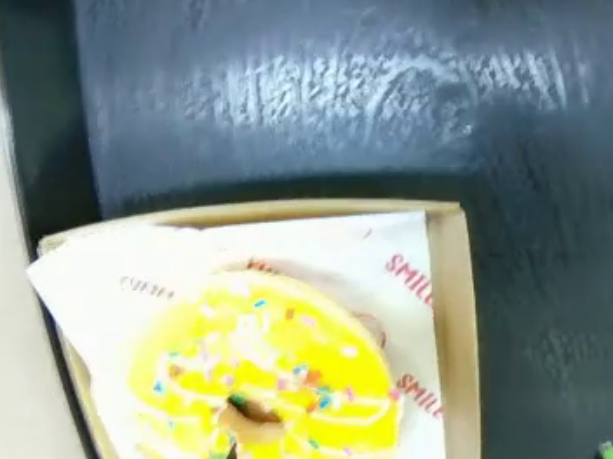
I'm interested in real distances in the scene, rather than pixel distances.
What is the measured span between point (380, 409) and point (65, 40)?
15.9 centimetres

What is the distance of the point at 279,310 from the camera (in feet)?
0.573

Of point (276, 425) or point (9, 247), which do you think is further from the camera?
point (9, 247)

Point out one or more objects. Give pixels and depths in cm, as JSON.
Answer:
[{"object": "bare black tray", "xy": [544, 120], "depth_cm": 17.8}, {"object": "yellow donut", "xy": [274, 400], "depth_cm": 18.1}]

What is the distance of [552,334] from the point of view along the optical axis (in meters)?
0.195

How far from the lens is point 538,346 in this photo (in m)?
0.198

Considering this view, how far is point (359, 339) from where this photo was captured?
172 millimetres

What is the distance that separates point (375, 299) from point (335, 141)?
0.052 metres

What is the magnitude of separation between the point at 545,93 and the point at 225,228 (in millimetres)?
101

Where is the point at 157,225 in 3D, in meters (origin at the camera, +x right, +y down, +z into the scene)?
(-0.043, -0.002, 0.181)

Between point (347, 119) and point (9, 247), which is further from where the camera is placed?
point (9, 247)

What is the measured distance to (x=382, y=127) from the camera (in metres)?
0.189

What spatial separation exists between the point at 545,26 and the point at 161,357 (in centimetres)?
15.0

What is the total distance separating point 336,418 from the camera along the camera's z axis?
18.1cm

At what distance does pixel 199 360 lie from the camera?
0.596 feet

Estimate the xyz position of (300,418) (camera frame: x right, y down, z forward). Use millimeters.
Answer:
(-3, 56, 182)

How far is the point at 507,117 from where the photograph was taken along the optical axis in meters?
0.180
